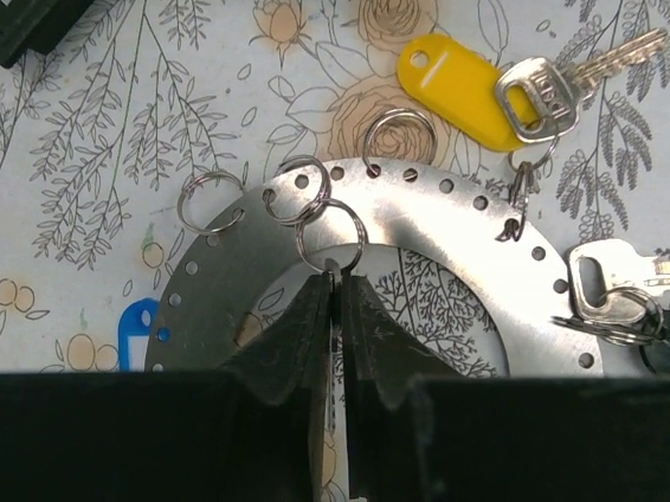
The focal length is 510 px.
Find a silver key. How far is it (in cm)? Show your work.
Pixel: (558, 90)
Endpoints: (507, 115), (667, 35)
Size in pixels = √((667 - 507)² + (115 - 35)²) = 179 px
Physical size ≈ 5.4 cm
Depth = focal length × physical size / size in pixels = 510 × 5.4 / 179 = 15.4 cm
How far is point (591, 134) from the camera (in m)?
0.154
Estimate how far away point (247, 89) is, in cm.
17.2
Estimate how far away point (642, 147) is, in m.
0.152
